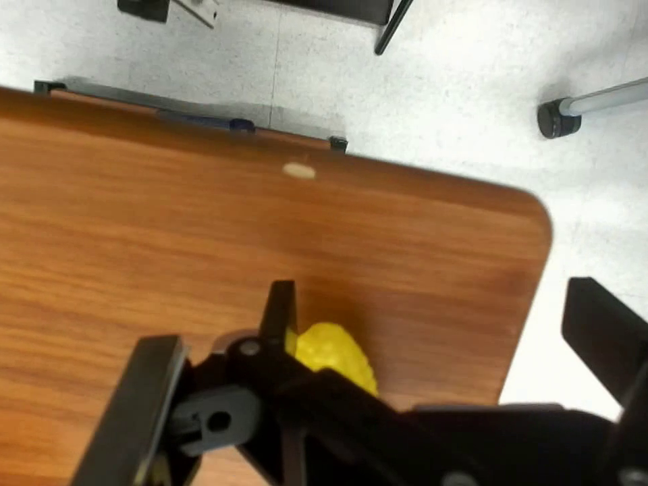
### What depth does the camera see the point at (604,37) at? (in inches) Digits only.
34.1

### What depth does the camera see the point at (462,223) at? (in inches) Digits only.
6.4

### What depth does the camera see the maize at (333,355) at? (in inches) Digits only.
6.2

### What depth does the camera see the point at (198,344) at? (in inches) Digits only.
7.0

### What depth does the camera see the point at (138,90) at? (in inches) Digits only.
36.4

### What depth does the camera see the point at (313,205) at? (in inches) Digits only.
6.4

